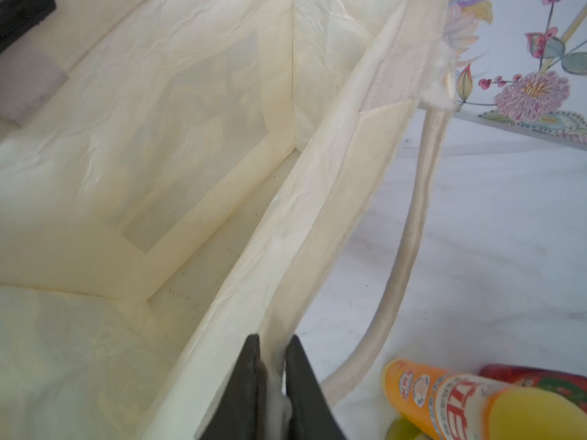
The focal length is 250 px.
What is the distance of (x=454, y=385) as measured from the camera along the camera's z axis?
19.1cm

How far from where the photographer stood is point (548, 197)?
16.42 inches

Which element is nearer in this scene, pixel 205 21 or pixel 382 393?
pixel 205 21

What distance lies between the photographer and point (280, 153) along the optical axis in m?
0.378

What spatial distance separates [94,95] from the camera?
0.145m

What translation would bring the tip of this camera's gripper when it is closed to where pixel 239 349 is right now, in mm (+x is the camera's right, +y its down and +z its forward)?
(-23, 21, 41)

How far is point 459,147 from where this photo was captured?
45.0cm

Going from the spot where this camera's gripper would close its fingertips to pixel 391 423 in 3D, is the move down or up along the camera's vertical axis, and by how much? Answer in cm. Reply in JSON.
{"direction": "down", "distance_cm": 17.3}

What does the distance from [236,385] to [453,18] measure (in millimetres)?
523

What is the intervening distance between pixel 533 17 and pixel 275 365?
0.532 meters

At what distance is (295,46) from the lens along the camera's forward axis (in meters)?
0.253

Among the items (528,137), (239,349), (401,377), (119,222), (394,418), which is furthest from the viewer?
(528,137)

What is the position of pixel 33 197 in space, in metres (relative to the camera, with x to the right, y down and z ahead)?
(-0.182, -0.014, 0.154)

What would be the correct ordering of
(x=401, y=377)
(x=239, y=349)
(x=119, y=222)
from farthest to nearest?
(x=401, y=377) → (x=119, y=222) → (x=239, y=349)

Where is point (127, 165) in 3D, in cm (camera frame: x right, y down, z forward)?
(-14.5, -4.4, 19.9)

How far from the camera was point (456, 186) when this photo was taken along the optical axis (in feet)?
1.385

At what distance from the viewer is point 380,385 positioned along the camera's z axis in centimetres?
31.5

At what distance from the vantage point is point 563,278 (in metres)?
0.373

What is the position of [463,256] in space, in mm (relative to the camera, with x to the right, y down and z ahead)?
(241, 49, 381)

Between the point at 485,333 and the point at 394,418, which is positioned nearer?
the point at 394,418

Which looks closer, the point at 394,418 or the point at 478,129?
the point at 394,418

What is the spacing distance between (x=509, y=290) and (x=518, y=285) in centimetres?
1.6

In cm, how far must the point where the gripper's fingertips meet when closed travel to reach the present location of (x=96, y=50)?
18.2

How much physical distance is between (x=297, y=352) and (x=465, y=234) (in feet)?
1.308

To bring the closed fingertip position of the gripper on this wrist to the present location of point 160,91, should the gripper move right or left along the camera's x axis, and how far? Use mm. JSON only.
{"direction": "left", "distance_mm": 98}

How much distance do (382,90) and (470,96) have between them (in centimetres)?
47.1

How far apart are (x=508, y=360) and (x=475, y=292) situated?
76 mm
